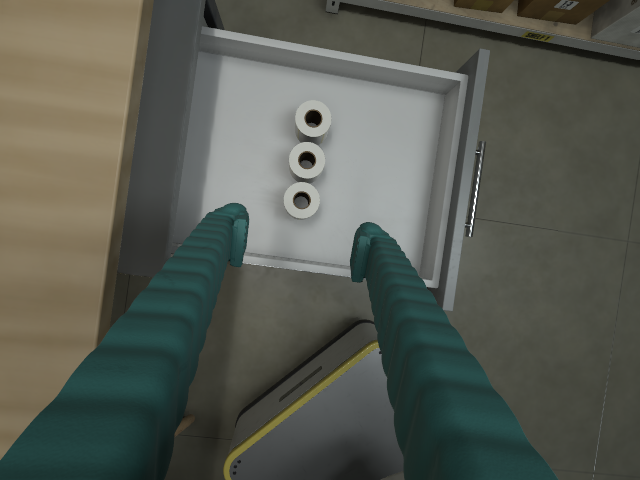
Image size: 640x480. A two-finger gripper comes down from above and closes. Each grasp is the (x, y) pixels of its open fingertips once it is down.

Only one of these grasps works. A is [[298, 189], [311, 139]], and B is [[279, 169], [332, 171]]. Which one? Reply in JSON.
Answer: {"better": "B", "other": "blocked"}

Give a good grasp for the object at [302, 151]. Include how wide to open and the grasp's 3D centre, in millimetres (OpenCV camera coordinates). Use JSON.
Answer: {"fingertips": [[283, 159], [329, 169]], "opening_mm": 77, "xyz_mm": [-22, -127, 587]}

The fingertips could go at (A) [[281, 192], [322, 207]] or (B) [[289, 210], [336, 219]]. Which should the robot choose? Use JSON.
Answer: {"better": "A", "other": "finger_hits_object"}

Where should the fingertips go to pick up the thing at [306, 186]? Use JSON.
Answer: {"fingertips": [[278, 195], [323, 208]]}

